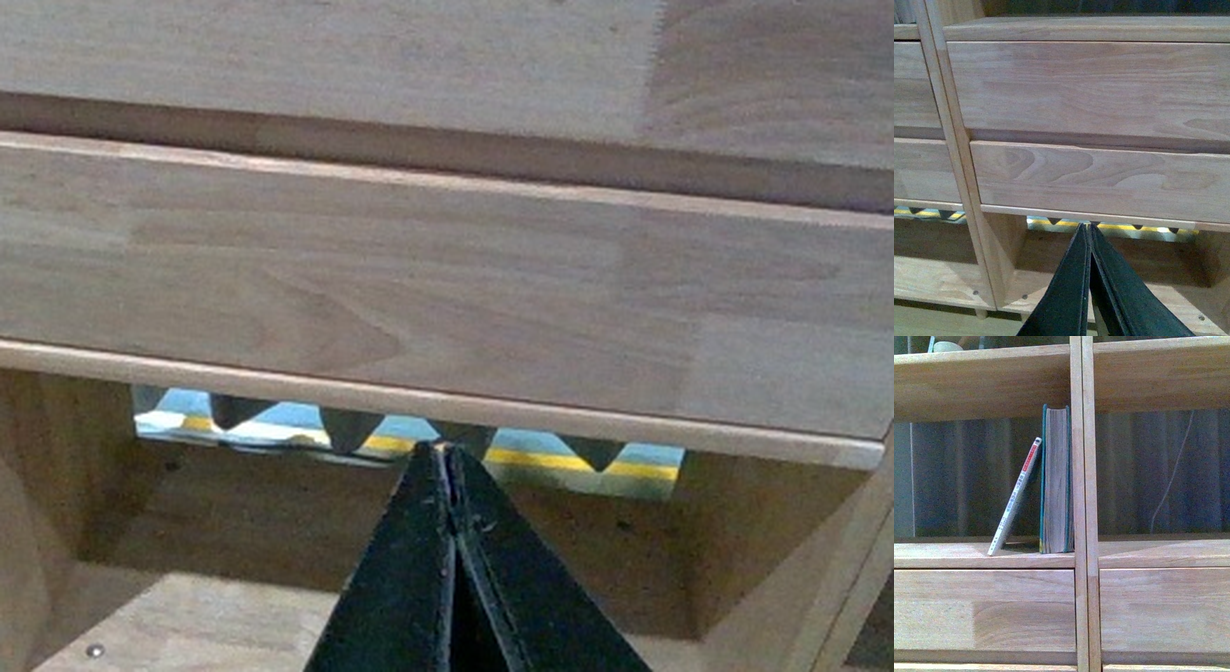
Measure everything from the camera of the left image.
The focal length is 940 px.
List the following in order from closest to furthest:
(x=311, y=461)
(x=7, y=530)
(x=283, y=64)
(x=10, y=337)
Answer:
(x=283, y=64) → (x=10, y=337) → (x=7, y=530) → (x=311, y=461)

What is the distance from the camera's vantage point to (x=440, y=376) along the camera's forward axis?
51.9 cm

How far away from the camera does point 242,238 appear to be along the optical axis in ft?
1.56

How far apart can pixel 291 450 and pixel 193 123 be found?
0.64 m

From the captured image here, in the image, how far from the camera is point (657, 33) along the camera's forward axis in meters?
0.40

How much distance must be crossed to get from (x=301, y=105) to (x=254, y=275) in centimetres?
10.2

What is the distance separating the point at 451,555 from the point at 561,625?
0.038 ft

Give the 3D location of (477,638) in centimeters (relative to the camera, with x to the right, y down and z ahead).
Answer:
(0.2, 2.5, 8.1)

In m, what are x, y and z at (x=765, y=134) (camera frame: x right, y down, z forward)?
(0.141, -0.090, 0.427)

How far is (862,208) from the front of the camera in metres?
0.46

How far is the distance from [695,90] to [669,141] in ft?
0.09

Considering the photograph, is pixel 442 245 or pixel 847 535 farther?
pixel 847 535

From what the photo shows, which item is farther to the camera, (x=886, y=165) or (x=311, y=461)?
(x=311, y=461)

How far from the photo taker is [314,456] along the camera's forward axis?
106.7cm

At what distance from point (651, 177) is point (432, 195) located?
0.10m

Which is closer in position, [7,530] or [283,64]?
[283,64]

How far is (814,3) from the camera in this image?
1.283 ft

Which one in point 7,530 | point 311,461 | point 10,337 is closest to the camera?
point 10,337

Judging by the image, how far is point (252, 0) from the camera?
40.2 cm

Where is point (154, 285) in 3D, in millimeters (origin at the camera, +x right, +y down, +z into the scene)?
(-160, -27, 497)

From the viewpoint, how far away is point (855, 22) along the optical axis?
39.5 cm

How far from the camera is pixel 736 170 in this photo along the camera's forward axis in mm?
447

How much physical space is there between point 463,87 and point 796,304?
0.20 meters
